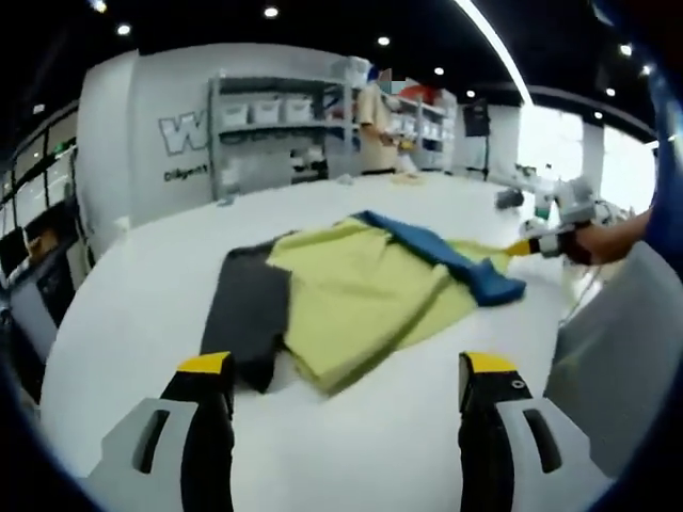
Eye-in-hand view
Input: quick check: the spot at pixel (255, 354) or the spot at pixel (290, 223) closer to cam?
Output: the spot at pixel (255, 354)
Input: Does the camera see the spot at pixel (380, 118) from a shorter distance than the spot at pixel (403, 372)? (Y/N)
Output: N
Input: Quick one: depth of the spot at pixel (345, 438)?
Output: 125 mm
Input: Based on this photo, what's the distance between the spot at pixel (290, 223) and the spot at pixel (294, 370)?
Output: 437 mm
Input: Please report the distance between the lens and the spot at pixel (299, 367).
Output: 188 mm
Input: Work out how far the spot at pixel (294, 370) is from the camera's viewpoint.
Output: 185 mm
Input: How far is it from the spot at pixel (403, 372) over to the spot at pixel (345, 438)?
Output: 81 mm
